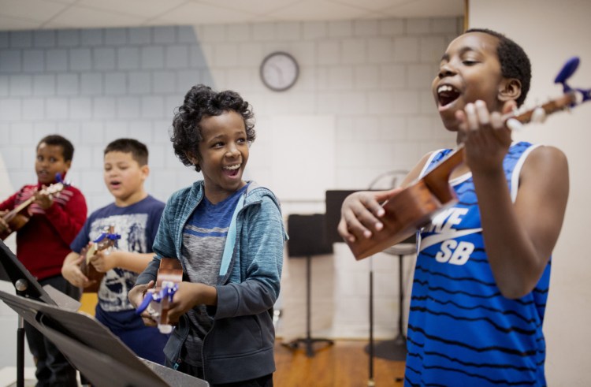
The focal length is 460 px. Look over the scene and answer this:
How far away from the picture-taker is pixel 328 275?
4.16 metres

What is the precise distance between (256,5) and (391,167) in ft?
5.89

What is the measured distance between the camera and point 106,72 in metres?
4.35

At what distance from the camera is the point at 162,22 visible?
4180 millimetres

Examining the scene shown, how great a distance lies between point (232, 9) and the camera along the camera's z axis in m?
3.85

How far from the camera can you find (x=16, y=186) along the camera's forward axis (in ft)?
14.5

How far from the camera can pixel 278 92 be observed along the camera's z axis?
4.20m

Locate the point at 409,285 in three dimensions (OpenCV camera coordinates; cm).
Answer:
(100, 81, 404)

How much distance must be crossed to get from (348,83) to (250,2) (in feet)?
3.62

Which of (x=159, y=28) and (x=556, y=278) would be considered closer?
(x=556, y=278)

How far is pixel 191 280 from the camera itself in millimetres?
1223

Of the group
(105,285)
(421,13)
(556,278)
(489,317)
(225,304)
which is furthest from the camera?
(421,13)

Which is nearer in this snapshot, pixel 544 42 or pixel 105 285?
pixel 105 285

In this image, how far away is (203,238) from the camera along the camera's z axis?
4.04 feet

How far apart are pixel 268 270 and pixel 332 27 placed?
3469 mm

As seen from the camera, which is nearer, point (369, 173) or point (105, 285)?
point (105, 285)

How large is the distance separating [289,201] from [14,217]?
7.20ft

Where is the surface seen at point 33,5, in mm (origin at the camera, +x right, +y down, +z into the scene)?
(-2150, -1545, 3779)

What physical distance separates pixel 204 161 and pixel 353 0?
285cm

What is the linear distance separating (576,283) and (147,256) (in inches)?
91.7

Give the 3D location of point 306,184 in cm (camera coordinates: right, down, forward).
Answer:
(10, -9, 418)

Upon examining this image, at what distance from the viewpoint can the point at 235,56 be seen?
4234 millimetres

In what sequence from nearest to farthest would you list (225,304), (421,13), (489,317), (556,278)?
(489,317)
(225,304)
(556,278)
(421,13)
